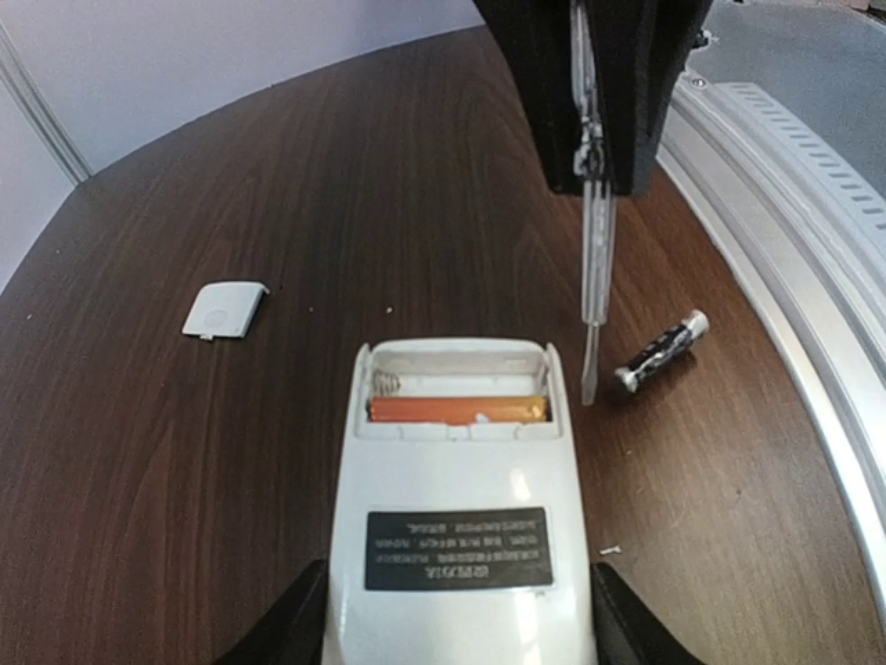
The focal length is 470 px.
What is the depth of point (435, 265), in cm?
21.9
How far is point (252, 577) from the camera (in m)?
0.14
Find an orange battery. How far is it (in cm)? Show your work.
Location: (457, 410)
Edges: (368, 411), (548, 410)
Span in pixels = sqrt((548 - 368)^2 + (411 - 410)^2) = 180 px
Real span ≈ 4.4 cm
Depth = focal length * real span / span in pixels = 470 * 4.4 / 180 = 11.5 cm
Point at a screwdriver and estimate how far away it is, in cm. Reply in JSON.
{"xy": [594, 277], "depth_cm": 10.8}
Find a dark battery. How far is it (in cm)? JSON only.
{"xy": [663, 349], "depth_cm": 15.4}
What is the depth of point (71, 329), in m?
0.28
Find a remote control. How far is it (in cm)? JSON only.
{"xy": [457, 513], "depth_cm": 9.1}
